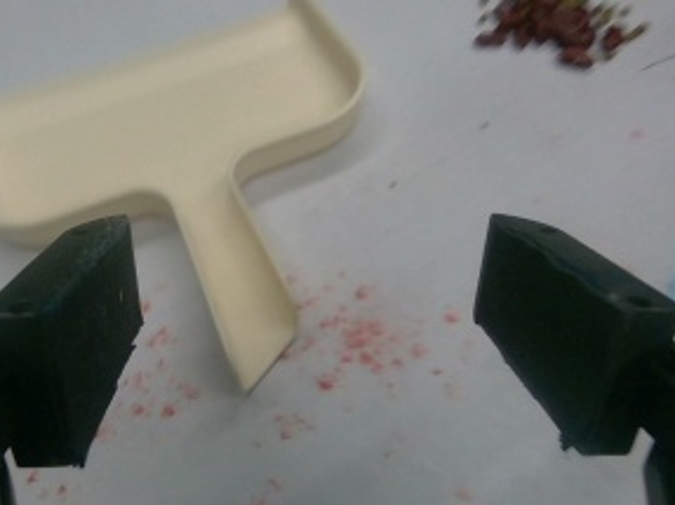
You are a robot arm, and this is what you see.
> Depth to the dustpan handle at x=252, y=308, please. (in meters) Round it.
0.19 meters
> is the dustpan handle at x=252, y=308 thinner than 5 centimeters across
yes
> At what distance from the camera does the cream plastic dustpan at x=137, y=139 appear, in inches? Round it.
9 inches
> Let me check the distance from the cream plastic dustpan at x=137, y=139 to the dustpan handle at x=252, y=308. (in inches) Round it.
4 inches
